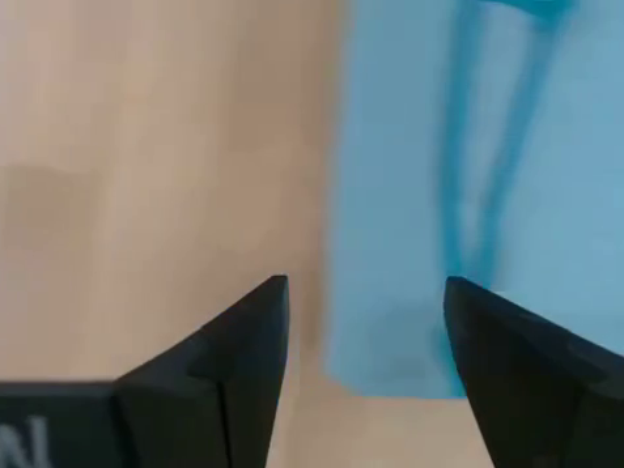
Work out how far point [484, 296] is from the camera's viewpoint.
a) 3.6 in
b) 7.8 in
a
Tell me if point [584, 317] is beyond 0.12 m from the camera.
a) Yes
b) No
a
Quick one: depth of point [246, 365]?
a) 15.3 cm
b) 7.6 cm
b
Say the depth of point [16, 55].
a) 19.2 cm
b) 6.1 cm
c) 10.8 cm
a
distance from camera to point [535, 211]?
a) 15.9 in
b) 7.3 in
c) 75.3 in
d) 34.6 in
b
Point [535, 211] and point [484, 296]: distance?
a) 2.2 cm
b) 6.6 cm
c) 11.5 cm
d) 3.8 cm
c
